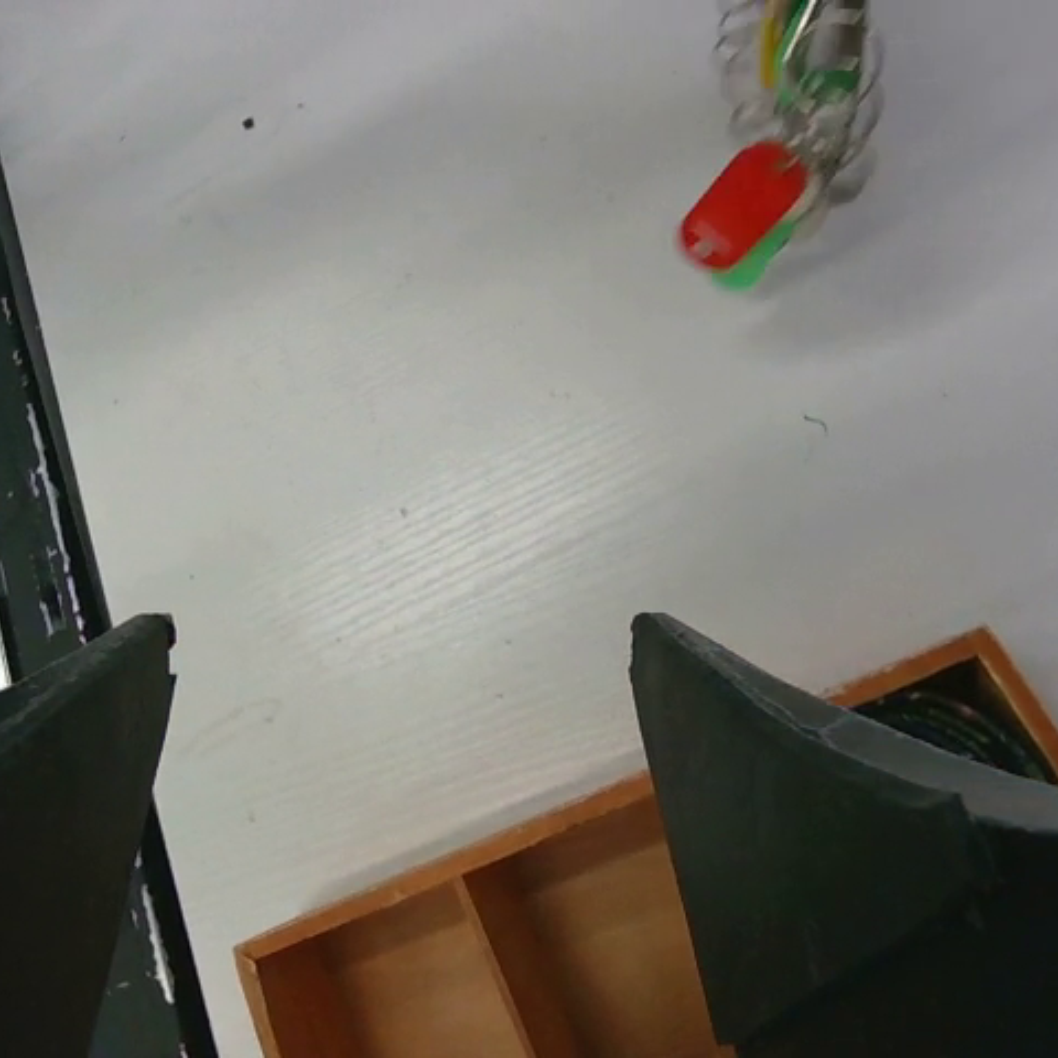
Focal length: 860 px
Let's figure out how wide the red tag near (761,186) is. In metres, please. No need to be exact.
0.02 metres
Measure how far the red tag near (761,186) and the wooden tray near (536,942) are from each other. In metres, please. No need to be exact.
0.25 metres
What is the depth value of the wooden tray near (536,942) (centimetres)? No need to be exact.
30 centimetres
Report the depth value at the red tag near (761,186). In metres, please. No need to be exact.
0.25 metres
